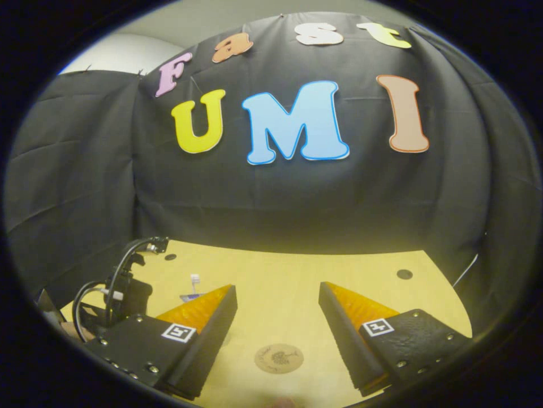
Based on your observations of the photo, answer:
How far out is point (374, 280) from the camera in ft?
1.37

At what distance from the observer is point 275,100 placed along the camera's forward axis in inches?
21.31

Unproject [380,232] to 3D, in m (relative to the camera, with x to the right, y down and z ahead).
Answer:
(0.370, 0.105, 0.527)

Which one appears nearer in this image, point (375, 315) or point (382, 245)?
point (375, 315)

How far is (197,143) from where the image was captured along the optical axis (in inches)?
27.88

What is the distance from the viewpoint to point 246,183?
2.211ft

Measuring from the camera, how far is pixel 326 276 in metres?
0.48

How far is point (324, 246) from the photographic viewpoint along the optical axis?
2.031 feet

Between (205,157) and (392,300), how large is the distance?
864 mm

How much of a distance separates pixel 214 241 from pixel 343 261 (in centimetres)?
57.7

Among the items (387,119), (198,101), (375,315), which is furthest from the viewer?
(198,101)

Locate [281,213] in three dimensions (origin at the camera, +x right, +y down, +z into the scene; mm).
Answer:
(36, 38, 649)

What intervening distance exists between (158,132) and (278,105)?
2.179 ft

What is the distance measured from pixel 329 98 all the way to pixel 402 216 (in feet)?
1.61

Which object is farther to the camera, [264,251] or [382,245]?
[264,251]

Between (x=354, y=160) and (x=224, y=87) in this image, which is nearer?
(x=354, y=160)

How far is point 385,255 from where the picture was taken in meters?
0.53

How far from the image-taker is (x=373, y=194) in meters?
0.50

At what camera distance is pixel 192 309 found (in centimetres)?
9.6

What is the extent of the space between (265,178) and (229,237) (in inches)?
13.51

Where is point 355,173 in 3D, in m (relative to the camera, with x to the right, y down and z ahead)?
(0.257, -0.109, 0.508)

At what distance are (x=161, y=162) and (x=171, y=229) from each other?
16.14 inches

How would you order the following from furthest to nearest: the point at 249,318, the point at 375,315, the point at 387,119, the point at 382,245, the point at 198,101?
the point at 198,101 → the point at 382,245 → the point at 387,119 → the point at 249,318 → the point at 375,315
